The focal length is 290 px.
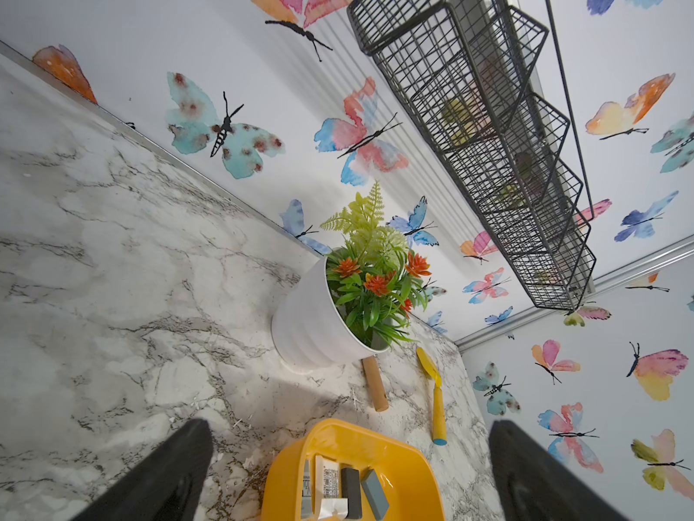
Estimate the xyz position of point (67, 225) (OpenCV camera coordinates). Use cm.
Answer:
(-24.3, -2.8, 25.4)

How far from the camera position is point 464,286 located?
2.520 ft

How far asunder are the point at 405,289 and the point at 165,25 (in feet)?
1.206

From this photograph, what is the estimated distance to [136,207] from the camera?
31.4 cm

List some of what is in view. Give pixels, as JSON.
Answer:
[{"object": "yellow storage box", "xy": [379, 440]}]

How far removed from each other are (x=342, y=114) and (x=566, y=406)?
89.1 cm

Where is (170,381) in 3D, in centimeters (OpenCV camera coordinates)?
(-15.6, 10.0, 25.7)

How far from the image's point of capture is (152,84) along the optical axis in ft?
1.171

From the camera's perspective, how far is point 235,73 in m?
0.360

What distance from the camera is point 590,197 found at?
53.6cm

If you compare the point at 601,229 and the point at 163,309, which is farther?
the point at 601,229

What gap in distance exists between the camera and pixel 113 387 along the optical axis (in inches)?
8.84

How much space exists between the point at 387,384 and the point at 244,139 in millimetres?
441

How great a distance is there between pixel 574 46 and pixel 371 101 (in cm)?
27.4

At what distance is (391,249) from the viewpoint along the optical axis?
32.5 centimetres

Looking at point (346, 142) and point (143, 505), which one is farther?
point (346, 142)

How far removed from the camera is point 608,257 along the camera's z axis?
745 mm

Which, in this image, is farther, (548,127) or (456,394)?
(456,394)
